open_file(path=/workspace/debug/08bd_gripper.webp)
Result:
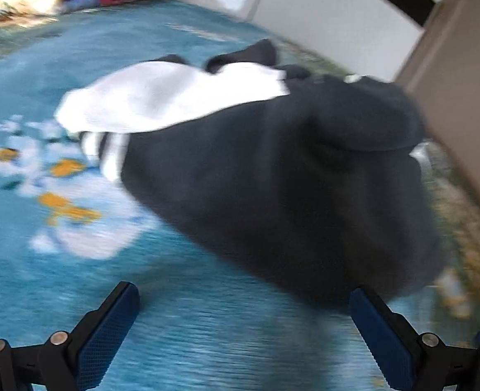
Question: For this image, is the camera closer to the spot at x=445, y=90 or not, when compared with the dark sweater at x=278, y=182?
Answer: No.

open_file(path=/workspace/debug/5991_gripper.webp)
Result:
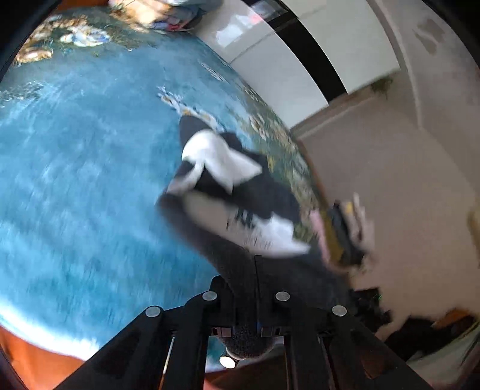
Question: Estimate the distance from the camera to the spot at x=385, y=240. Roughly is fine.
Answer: 174 cm.

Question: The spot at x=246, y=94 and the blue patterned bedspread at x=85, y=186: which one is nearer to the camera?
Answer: The blue patterned bedspread at x=85, y=186.

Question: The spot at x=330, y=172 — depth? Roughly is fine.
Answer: 262 cm.

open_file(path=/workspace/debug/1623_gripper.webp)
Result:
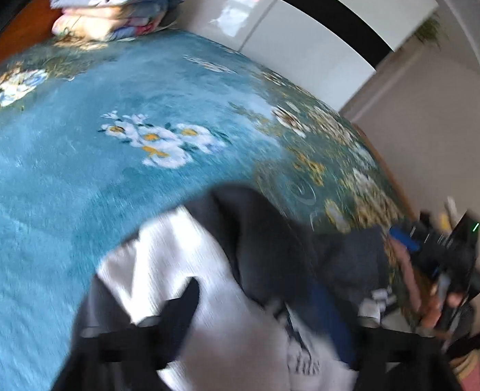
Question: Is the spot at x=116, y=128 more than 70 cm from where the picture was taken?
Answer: No.

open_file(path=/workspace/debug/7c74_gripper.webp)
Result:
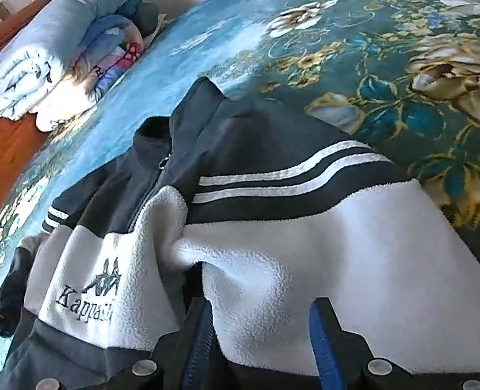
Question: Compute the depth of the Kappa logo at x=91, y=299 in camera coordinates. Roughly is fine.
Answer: 30 cm.

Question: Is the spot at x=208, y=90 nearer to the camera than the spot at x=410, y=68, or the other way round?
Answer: The spot at x=410, y=68.

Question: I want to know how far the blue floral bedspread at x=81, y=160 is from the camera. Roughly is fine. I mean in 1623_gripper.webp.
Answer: 23 cm.

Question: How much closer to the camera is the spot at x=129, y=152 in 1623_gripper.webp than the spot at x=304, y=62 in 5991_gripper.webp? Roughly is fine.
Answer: 106 cm.

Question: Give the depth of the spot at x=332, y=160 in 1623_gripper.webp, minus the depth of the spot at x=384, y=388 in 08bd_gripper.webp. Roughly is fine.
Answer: 52 cm.

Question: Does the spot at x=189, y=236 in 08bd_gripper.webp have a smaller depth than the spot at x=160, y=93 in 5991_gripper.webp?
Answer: Yes.

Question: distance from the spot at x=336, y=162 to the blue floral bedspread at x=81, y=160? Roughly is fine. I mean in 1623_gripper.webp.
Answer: 68 cm.

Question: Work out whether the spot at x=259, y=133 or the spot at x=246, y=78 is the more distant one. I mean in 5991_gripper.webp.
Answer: The spot at x=246, y=78.

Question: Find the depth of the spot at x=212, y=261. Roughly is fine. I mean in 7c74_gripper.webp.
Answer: 20 cm.

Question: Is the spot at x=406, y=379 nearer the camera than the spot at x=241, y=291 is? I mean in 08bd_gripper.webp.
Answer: Yes.

